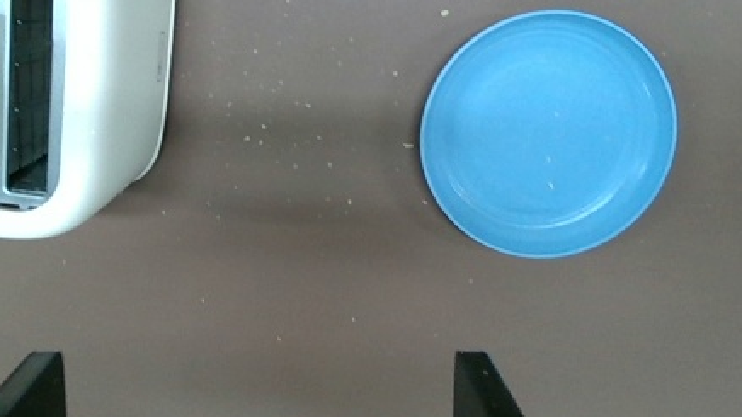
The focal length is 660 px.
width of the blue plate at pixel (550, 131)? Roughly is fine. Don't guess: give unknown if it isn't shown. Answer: 20 centimeters.
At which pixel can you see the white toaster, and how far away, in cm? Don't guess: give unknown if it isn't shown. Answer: (94, 67), 38 centimeters
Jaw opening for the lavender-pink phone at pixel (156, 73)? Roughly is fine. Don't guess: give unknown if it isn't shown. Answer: unknown
